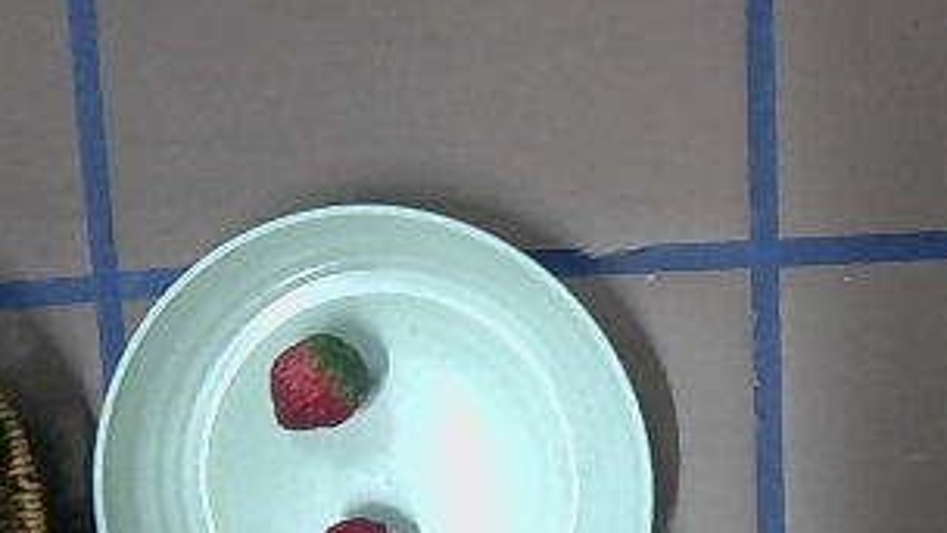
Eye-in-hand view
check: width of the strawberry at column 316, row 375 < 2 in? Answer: Yes
